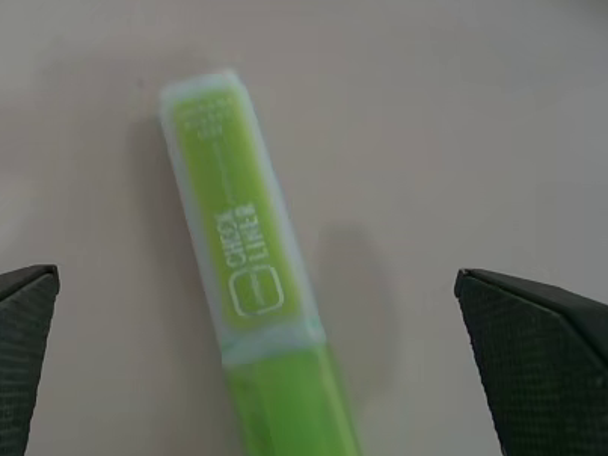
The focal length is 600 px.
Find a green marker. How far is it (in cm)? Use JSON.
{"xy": [260, 351], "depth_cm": 12.4}
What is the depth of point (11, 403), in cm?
8.0
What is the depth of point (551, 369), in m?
0.075
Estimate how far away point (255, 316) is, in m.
0.127
